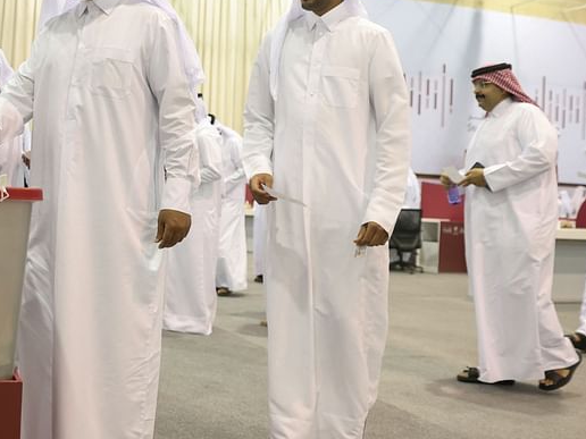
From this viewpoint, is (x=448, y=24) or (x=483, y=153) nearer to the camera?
(x=483, y=153)

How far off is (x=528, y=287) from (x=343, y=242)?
5.56 ft

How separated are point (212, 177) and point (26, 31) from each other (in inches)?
286

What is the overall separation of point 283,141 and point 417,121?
1131cm

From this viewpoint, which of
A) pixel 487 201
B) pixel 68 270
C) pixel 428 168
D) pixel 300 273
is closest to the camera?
pixel 68 270

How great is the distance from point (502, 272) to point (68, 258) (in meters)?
2.57

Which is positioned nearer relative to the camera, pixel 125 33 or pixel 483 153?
pixel 125 33

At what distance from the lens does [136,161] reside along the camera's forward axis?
2234mm

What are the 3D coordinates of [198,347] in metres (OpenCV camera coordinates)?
(-0.51, 0.68, 4.83)

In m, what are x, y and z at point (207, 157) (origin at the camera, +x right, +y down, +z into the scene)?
(-0.49, -0.36, 5.19)

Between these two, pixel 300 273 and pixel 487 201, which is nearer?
pixel 300 273

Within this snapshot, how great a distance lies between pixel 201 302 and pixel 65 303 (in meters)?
3.14

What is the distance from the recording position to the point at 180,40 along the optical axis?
93.6 inches

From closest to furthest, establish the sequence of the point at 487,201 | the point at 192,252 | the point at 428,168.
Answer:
the point at 487,201 → the point at 192,252 → the point at 428,168

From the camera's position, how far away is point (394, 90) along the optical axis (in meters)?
2.81

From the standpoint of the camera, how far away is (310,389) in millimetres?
2717

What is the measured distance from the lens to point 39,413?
227 cm

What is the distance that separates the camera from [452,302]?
8049 mm

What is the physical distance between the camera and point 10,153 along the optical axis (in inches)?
150

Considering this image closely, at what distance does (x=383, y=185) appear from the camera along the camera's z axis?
8.95 feet

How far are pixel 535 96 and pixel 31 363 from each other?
13464mm

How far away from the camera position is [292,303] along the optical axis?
2.75 meters

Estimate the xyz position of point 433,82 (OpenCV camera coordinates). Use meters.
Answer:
(2.14, -2.10, 14.01)
